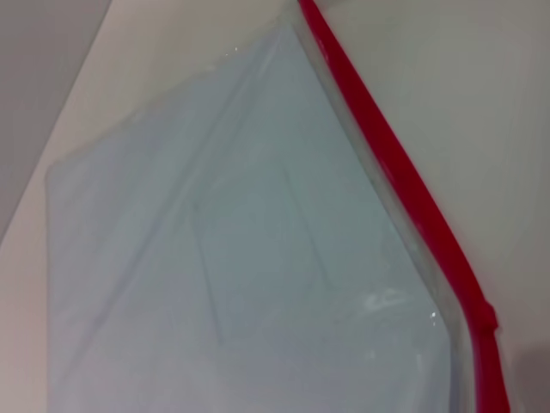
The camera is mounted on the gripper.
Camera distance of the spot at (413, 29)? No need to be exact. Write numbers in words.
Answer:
Eleven inches
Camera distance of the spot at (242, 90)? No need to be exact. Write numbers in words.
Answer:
Thirteen inches
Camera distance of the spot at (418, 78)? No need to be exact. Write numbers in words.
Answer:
Ten inches
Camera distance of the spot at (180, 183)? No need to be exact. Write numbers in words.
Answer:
Thirteen inches
